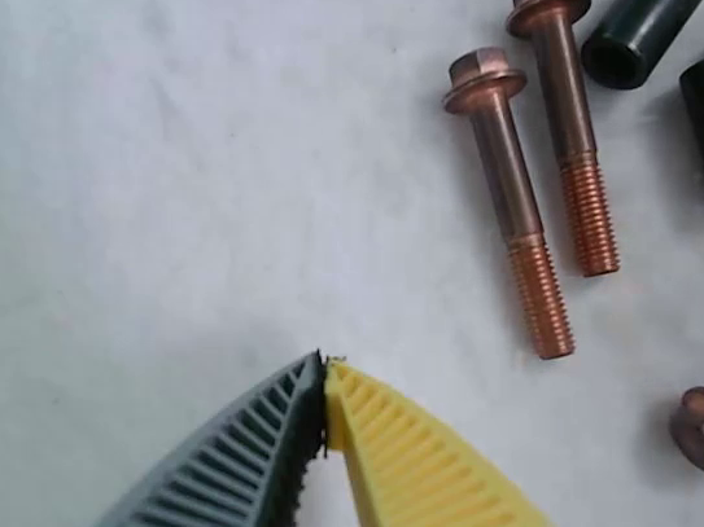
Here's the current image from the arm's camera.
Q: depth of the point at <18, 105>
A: 0.173 metres
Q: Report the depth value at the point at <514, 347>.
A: 0.150 metres
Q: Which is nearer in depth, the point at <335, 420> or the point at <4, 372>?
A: The point at <335, 420>
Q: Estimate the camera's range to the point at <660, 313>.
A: 0.148 metres
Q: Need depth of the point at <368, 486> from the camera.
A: 0.091 metres
